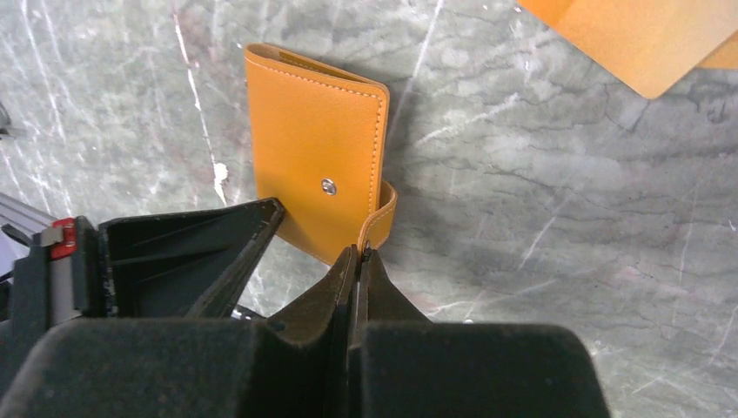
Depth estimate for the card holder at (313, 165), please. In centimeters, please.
17.3 cm
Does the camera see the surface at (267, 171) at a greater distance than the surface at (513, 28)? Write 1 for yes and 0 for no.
1
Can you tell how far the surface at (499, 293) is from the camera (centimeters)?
17.9 cm
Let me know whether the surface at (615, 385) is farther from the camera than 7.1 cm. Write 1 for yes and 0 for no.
1
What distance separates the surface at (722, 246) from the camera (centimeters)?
12.5 cm
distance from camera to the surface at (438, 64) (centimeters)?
14.2 cm
